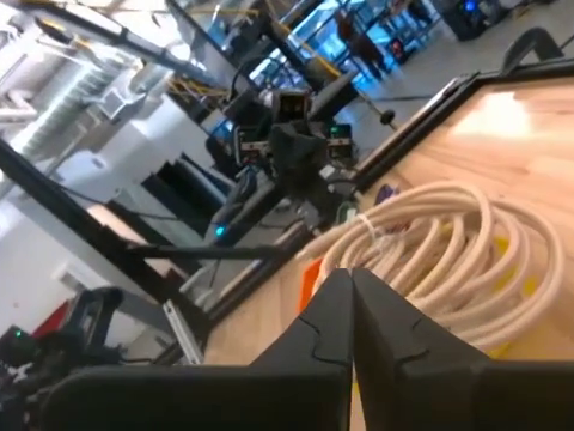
the spot at (140, 204) distance from viewpoint	5.32 meters
more distant of the spot at (403, 73) / the spot at (547, 392)	The spot at (403, 73)
distance between the spot at (379, 326) and the spot at (279, 38)	1.69 meters
depth at the spot at (5, 89)	3.92 meters
direct distance the spot at (140, 204)–the spot at (547, 392)	5.65 meters
Euclidean distance the spot at (403, 73) to the spot at (5, 89)	4.69 meters
depth reading for the spot at (379, 326)	0.07 meters
the spot at (138, 77) z distance from camera	4.90 meters
